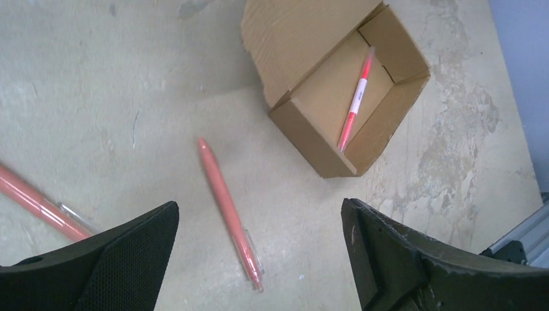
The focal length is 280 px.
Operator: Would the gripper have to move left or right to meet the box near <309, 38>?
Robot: right
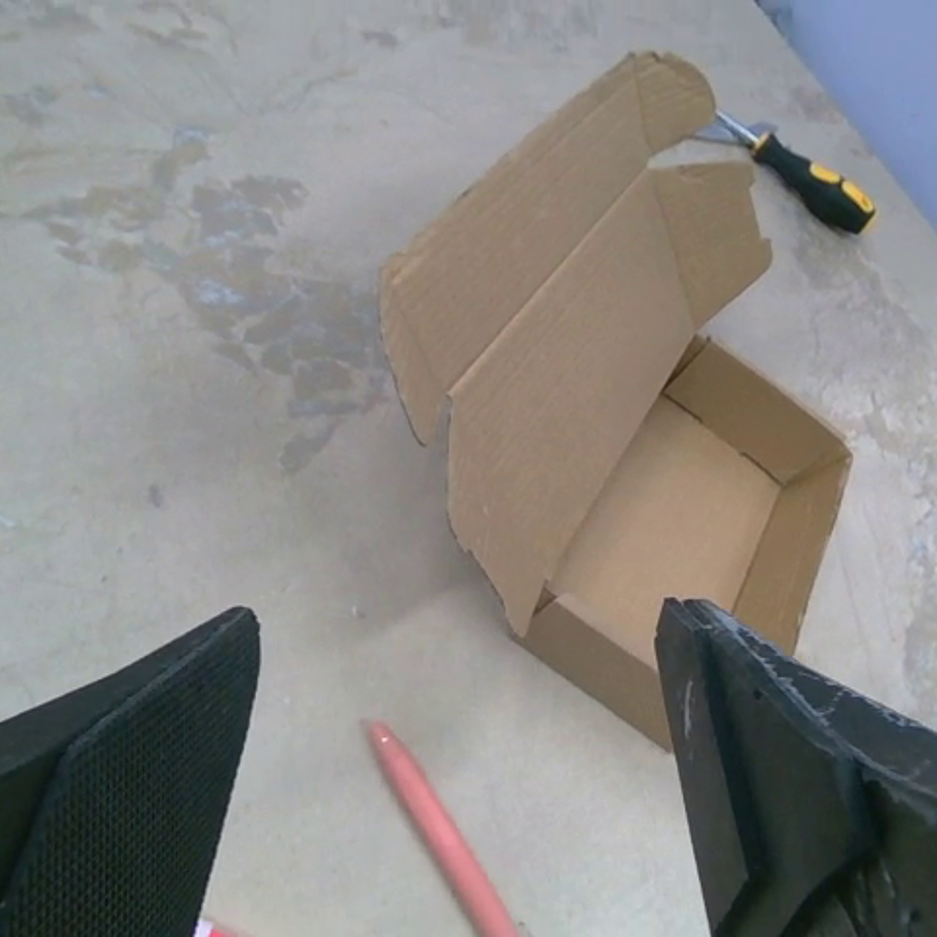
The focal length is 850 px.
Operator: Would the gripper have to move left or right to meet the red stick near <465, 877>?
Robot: left
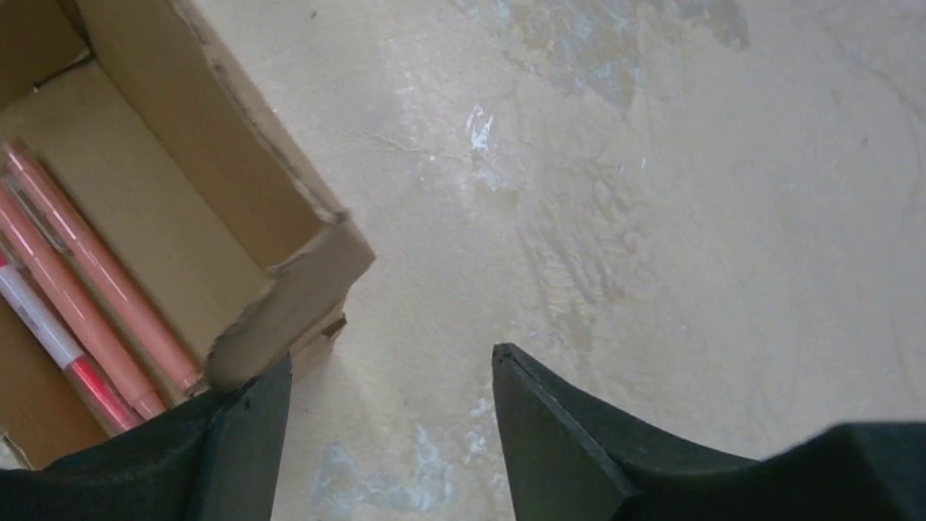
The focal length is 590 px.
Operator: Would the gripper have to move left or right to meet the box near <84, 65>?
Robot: left
